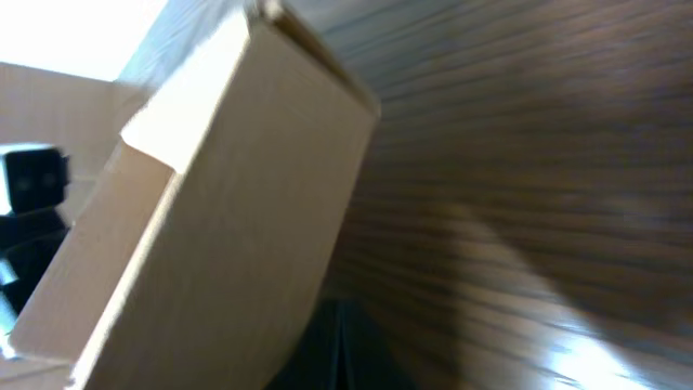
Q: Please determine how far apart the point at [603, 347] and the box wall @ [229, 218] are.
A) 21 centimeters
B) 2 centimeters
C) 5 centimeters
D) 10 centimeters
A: D
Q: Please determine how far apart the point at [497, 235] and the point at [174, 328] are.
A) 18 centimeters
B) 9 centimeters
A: B
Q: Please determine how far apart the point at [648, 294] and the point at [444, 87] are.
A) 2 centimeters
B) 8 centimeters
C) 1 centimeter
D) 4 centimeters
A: B
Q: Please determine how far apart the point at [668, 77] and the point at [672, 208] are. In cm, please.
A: 3 centimeters
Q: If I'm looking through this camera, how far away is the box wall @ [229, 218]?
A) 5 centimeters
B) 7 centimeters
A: B
